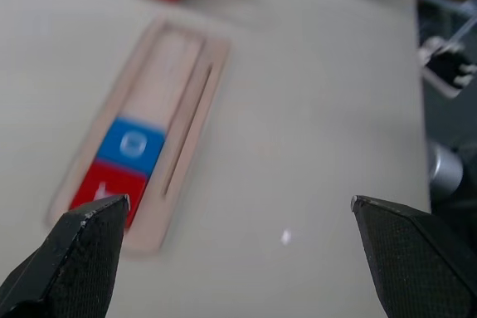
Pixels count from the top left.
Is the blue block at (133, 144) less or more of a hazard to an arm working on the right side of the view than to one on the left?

Less.

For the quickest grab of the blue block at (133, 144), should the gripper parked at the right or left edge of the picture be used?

Left.

